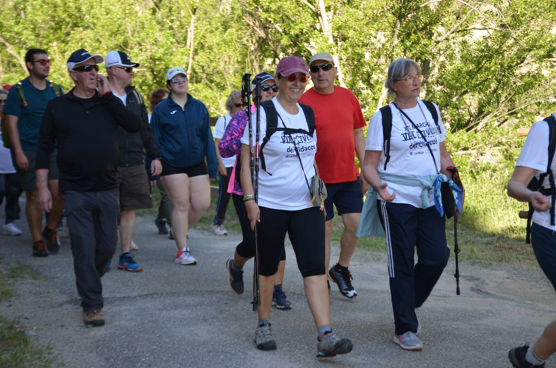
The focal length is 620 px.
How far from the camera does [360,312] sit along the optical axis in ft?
16.9

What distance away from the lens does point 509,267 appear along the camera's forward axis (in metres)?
6.60

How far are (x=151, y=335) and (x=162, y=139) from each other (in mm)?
2824

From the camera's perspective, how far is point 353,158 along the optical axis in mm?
5344

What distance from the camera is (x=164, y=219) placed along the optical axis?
8.82 m

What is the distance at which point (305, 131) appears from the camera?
4.27 m

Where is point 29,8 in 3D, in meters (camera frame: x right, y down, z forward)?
(-8.26, -5.84, 20.50)

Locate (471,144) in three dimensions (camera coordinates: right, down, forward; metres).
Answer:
(3.75, -0.76, 11.95)

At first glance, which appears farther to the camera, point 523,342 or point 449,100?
point 449,100

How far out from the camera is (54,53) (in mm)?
20219

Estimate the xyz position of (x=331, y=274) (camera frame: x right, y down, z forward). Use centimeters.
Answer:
(49, 83, 568)

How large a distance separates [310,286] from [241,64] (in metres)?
12.5

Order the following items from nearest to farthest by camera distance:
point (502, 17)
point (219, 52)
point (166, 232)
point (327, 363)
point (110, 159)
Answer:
point (327, 363) < point (110, 159) < point (166, 232) < point (502, 17) < point (219, 52)

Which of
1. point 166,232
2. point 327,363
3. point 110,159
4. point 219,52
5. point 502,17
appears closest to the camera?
point 327,363

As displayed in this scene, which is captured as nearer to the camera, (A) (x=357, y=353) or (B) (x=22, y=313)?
(A) (x=357, y=353)

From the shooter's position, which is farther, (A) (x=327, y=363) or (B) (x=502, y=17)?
(B) (x=502, y=17)

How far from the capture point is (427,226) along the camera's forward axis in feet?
14.3

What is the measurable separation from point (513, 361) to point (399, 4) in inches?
381

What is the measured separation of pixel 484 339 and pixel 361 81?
899 centimetres

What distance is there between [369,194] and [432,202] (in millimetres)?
553

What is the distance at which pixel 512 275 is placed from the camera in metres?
6.32

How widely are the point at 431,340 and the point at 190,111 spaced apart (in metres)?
3.76

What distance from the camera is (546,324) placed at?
4.76m
